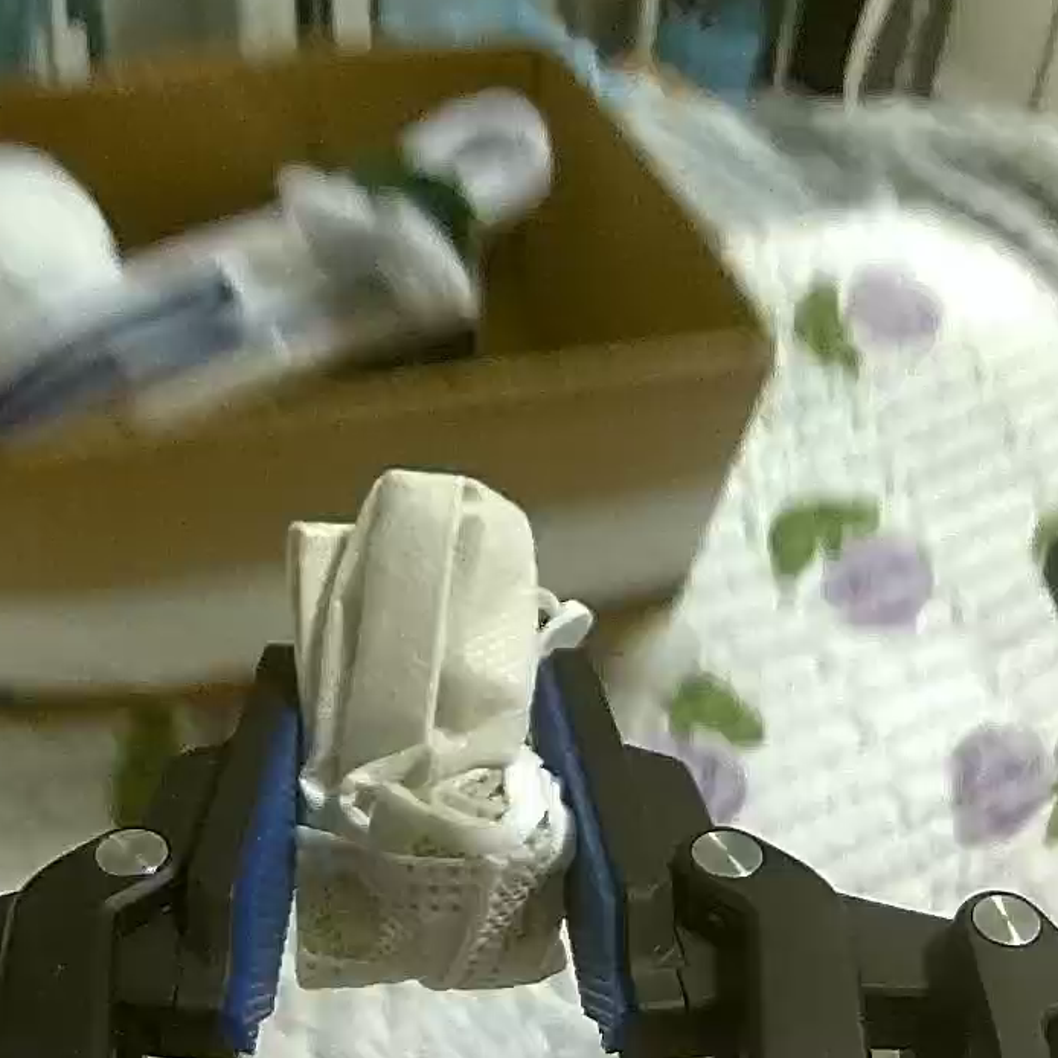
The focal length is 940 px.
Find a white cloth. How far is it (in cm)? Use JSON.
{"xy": [432, 822], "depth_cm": 9.0}
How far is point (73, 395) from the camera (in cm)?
18.2
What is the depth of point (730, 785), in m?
0.246
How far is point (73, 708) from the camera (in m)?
0.234
